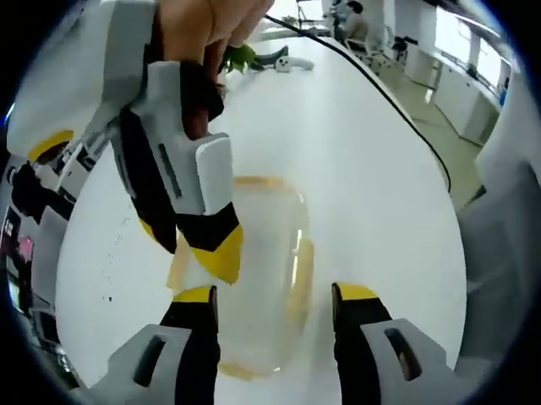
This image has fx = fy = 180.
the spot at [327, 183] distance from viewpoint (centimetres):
24.3
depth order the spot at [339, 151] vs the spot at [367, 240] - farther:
spot at [339, 151]
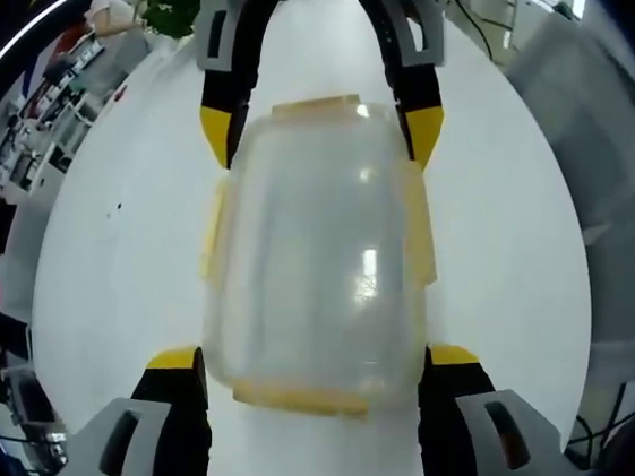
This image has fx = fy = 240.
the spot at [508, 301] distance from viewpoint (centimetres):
14.0
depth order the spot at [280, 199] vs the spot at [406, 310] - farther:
spot at [280, 199]
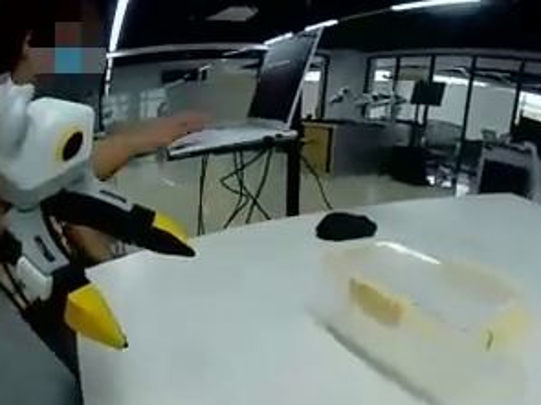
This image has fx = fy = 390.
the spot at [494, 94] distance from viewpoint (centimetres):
485.4
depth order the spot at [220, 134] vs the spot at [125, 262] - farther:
spot at [220, 134]
